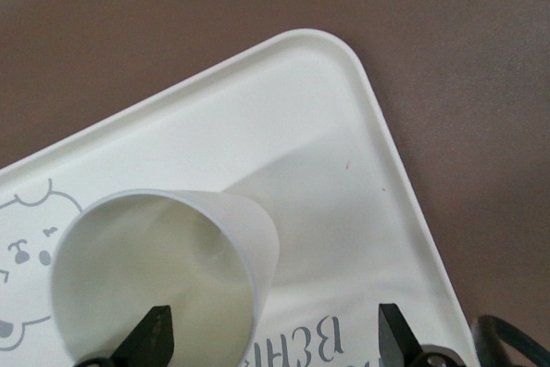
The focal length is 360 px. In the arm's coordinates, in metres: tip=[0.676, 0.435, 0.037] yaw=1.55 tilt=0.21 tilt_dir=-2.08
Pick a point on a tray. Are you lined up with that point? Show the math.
Tray: at (281, 127)
Where the gripper would land: (274, 310)
Offset right in the picture ≈ -0.004 m
Offset up in the picture ≈ 0.088 m
Picture right, in the arm's axes = (cos(yaw), sin(yaw)) = (cos(1.55), sin(1.55)) = (0.021, 1.000)
Picture up, in the arm's axes = (-sin(yaw), cos(yaw)) = (-1.000, 0.021)
Move = offset right × picture right + offset up × picture up = -0.004 × (0.021, 1.000) + 0.088 × (-1.000, 0.021) = (-0.088, -0.002) m
Goal = tip + move = (0.676, 0.435) + (-0.088, -0.002) = (0.588, 0.433) m
Length of the move = √((-0.088)² + (-0.002)²) = 0.088 m
Lined up (within 0.02 m)? 0.088 ≥ 0.02, so no
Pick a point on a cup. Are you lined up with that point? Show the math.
Cup: at (196, 252)
Where the gripper would land: (274, 310)
Offset right in the picture ≈ -0.051 m
Offset up in the picture ≈ 0.019 m
Picture right, in the arm's axes = (cos(yaw), sin(yaw)) = (cos(1.55), sin(1.55)) = (0.021, 1.000)
Picture up, in the arm's axes = (-sin(yaw), cos(yaw)) = (-1.000, 0.021)
Move = offset right × picture right + offset up × picture up = -0.051 × (0.021, 1.000) + 0.019 × (-1.000, 0.021) = (-0.020, -0.051) m
Goal = tip + move = (0.676, 0.435) + (-0.020, -0.051) = (0.656, 0.384) m
Length of the move = √((-0.020)² + (-0.051)²) = 0.055 m
Lined up (within 0.02 m)? 0.055 ≥ 0.02, so no
